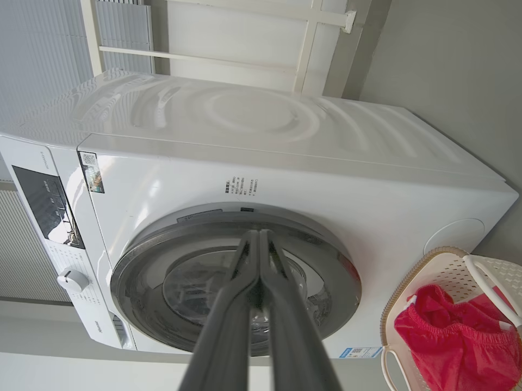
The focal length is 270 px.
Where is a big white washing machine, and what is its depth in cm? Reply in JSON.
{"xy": [162, 163], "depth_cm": 38.9}
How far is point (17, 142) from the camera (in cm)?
37.1
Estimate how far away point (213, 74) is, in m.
1.256
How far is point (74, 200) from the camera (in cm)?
42.9
